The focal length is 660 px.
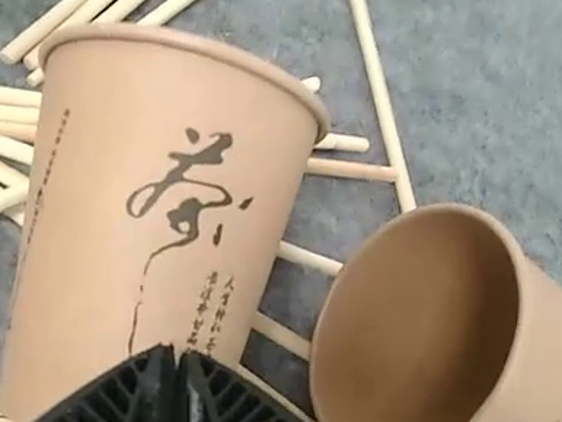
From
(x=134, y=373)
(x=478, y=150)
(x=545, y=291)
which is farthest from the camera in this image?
(x=478, y=150)

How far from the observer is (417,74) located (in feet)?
0.932

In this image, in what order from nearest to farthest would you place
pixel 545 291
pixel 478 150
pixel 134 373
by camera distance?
pixel 134 373, pixel 545 291, pixel 478 150

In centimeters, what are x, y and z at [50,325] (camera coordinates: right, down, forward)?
(-4.8, 2.4, 13.4)

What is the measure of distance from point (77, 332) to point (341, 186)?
13.3cm

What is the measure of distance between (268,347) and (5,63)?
0.402ft

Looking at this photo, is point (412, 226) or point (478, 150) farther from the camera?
point (478, 150)

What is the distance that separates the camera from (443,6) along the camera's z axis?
0.307 metres

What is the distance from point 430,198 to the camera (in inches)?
10.25

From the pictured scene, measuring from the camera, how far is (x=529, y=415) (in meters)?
0.158

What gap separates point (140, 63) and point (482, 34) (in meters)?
0.218

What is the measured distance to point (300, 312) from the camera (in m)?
0.216

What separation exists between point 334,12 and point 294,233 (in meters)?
0.103

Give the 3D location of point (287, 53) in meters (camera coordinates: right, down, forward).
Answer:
(0.002, -0.060, 0.260)

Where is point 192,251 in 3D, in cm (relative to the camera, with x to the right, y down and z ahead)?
(-1.8, 0.8, 13.7)

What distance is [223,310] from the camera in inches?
5.71

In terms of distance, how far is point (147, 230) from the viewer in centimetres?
13.3

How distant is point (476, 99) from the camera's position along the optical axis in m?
0.292

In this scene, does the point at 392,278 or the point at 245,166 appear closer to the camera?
the point at 245,166

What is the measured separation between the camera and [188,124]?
13.3 cm

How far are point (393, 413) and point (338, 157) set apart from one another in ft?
0.310

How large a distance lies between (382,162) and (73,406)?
178 millimetres
